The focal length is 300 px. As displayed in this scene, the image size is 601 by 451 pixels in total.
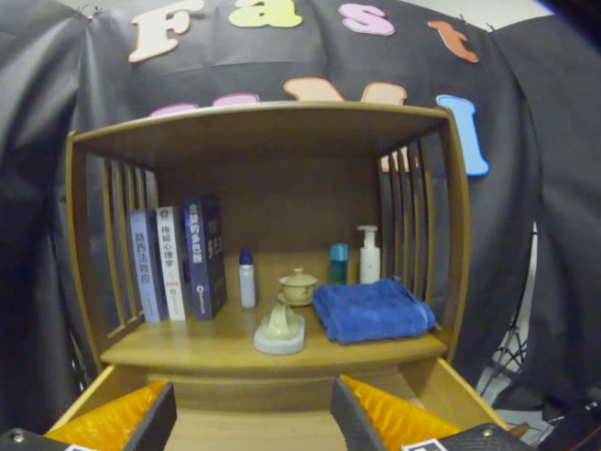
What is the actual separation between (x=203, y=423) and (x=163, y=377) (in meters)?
0.157

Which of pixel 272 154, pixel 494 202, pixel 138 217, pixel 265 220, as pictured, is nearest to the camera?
pixel 138 217

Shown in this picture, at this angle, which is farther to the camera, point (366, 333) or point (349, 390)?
point (366, 333)

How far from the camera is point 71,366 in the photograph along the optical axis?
580mm

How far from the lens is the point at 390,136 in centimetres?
50.1

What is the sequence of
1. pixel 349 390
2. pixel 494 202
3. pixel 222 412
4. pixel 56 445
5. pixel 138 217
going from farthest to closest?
1. pixel 494 202
2. pixel 138 217
3. pixel 222 412
4. pixel 349 390
5. pixel 56 445

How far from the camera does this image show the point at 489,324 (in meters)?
0.863

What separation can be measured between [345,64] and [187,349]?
884mm

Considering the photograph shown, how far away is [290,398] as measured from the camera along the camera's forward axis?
43.4 centimetres

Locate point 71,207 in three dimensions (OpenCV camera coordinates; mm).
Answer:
(-328, -45, 345)

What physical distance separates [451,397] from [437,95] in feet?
2.921

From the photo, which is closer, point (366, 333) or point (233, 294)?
point (366, 333)

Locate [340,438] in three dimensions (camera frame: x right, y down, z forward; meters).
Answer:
(0.074, 0.346, 0.328)

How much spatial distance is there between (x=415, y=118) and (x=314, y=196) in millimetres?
360

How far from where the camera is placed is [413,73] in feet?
2.506

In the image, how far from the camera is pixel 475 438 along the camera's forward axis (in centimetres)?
5.9

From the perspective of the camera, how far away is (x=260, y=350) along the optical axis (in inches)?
15.78

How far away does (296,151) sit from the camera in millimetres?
623

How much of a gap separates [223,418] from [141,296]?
0.310 metres

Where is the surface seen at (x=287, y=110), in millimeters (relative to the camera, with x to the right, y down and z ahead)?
(-12, -178, 376)

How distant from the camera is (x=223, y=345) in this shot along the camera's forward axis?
16.66 inches

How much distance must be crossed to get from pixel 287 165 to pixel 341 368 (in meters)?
0.523

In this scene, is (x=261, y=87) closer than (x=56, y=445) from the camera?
No
